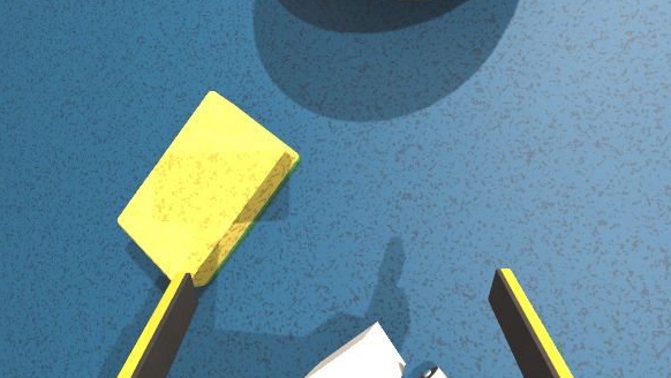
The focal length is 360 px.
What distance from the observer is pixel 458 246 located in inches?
8.17

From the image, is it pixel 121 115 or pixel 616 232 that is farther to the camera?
pixel 121 115

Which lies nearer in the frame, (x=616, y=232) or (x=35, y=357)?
(x=616, y=232)

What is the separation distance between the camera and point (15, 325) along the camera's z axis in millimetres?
297

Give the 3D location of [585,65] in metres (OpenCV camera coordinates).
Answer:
(0.144, -0.071, 0.201)

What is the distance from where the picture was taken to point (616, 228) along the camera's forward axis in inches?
7.32

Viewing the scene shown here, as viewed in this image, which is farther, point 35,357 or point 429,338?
point 35,357

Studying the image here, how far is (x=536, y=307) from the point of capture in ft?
0.63

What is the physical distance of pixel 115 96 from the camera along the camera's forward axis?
0.30 m

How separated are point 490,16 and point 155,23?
0.858 feet

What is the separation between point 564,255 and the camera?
191 mm

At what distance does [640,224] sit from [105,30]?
1.357ft

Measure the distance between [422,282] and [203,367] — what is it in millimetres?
157

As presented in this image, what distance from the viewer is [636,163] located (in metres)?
0.19

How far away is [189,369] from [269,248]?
0.10 meters

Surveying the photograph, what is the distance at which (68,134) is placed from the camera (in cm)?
31.0

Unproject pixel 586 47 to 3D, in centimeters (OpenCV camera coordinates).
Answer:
(14.6, -8.2, 20.2)
